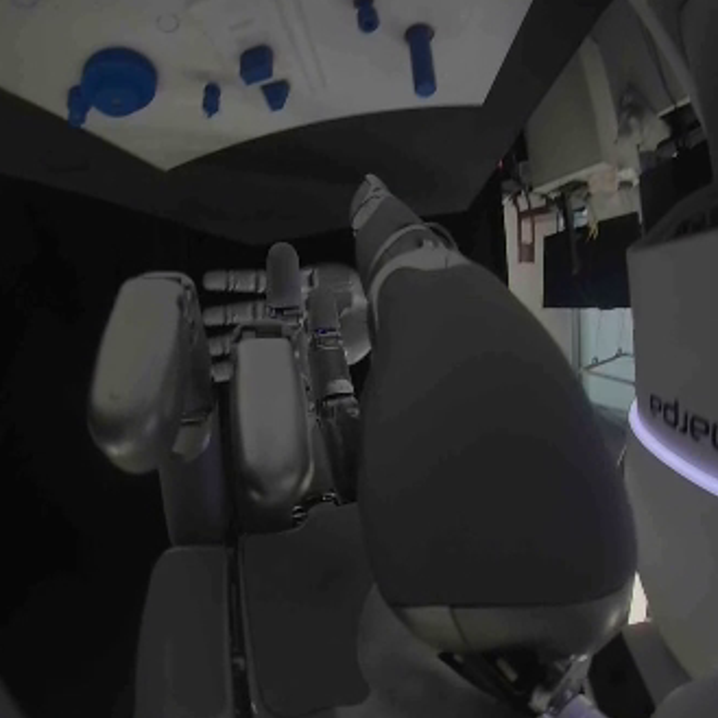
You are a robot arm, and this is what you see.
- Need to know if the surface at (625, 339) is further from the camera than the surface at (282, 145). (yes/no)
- yes
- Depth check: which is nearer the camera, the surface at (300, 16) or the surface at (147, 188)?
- the surface at (300, 16)
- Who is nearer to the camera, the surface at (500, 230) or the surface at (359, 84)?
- the surface at (359, 84)
